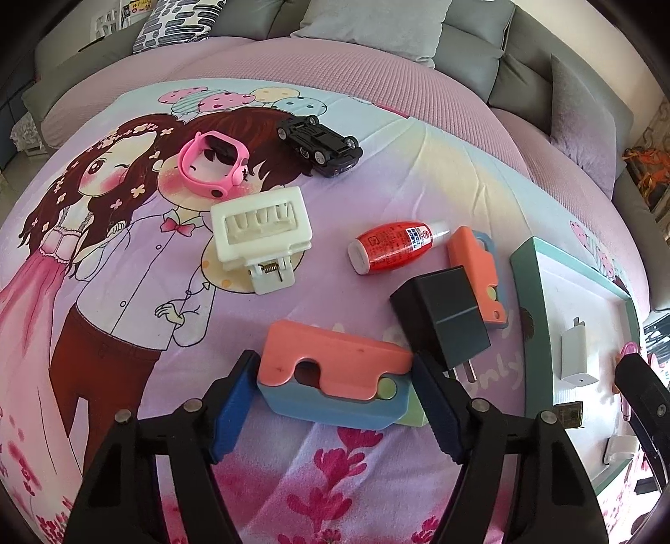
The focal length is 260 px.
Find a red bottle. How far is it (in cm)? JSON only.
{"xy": [389, 247], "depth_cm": 13.9}
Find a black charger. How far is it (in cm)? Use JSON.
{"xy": [443, 322], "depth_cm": 11.8}
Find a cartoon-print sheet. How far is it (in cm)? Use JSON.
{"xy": [125, 268], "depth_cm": 12.1}
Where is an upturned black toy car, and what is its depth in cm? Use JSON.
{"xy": [320, 144], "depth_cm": 16.1}
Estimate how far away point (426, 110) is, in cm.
30.5
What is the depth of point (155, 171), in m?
0.15
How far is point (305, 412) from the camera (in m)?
0.10
